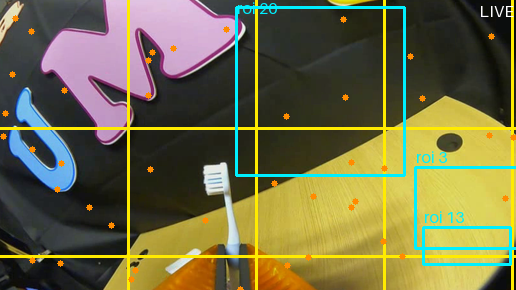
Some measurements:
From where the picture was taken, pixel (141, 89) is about 307 millimetres away.
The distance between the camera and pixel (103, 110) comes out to 320 millimetres.
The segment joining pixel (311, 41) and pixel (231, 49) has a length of 125 millimetres.
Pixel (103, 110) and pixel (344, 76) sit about 452 millimetres from each other.
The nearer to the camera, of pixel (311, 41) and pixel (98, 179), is pixel (311, 41).
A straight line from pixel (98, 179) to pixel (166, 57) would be 416 millimetres long.
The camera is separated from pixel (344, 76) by 311 millimetres.
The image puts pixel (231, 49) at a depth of 285 millimetres.
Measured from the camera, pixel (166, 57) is 282 millimetres away.
